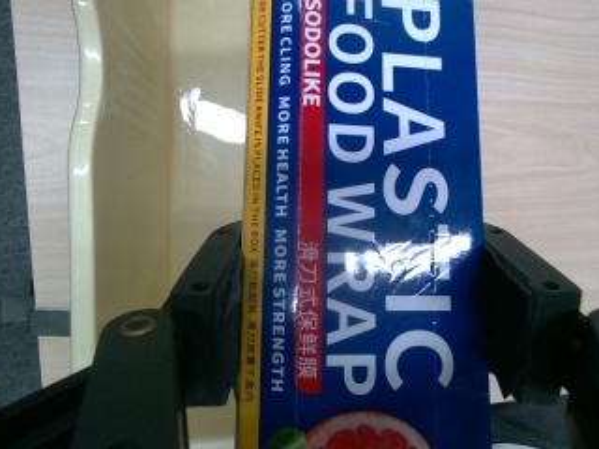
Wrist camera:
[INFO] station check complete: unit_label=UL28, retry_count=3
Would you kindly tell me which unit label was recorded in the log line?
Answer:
The unit label was UL28.
Kindly provide the distance between the plastic wrap box at pixel <367, 216> and the point at <496, 167>. Round it. Don't use digits.
Answer:
Thirty-three centimetres.
What depth would a depth sensor at the camera report for the bin at pixel <87, 169>? Round it. Don't use digits.
Answer:
Seventeen centimetres.
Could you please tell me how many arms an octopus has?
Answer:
An octopus has eight arms.
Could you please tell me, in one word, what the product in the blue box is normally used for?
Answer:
Wrapping
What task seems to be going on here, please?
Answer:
The gripper seems to be picking up or moving a box beside a cream container.
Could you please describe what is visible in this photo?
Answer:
A black gripper is holding a blue box with large white lettering, a red stripe and a yellow edge. Behind it are a glossy cream-coloured container and a light wood-grain surface. Part of a citrus fruit picture shows at the bottom of the box.
